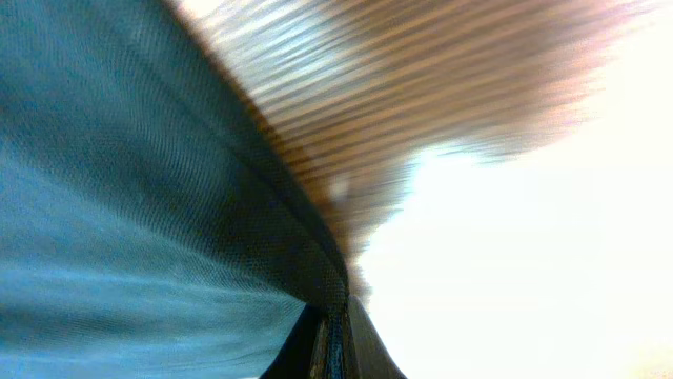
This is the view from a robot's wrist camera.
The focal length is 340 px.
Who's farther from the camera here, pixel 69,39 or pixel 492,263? pixel 492,263
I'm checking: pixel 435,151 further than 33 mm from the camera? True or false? true
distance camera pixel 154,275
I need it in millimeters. 99 mm
